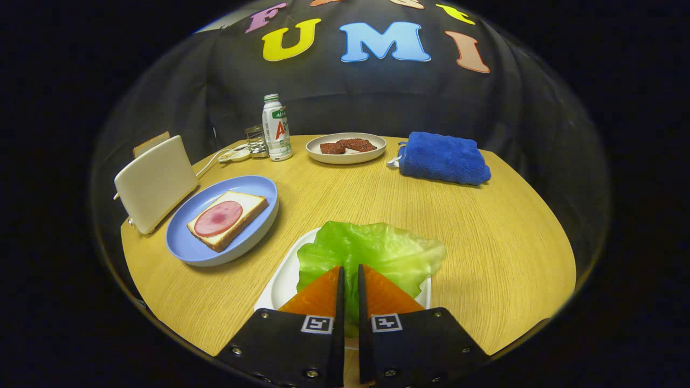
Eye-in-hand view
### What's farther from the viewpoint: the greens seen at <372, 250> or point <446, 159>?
Point <446, 159>

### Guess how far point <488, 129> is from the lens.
485 mm

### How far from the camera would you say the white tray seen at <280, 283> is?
136 mm

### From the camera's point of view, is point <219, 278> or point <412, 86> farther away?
Point <412, 86>

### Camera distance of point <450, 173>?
284 mm

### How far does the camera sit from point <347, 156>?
348 mm

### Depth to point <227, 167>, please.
442 mm

